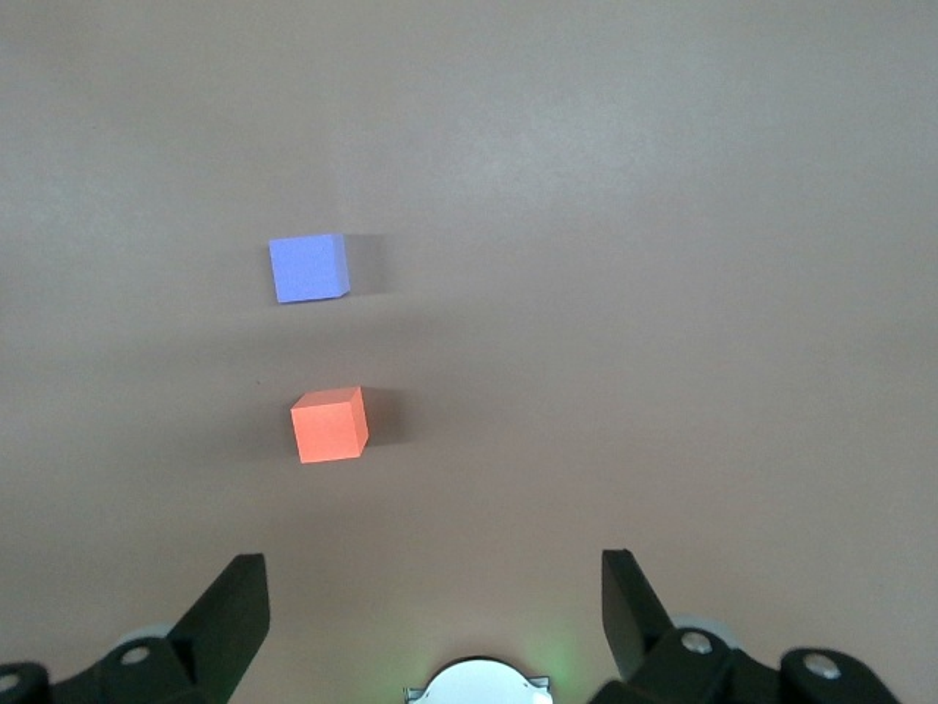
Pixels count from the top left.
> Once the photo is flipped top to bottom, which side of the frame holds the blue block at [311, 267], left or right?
Left.
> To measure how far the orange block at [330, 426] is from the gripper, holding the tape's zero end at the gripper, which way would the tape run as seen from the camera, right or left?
Left.
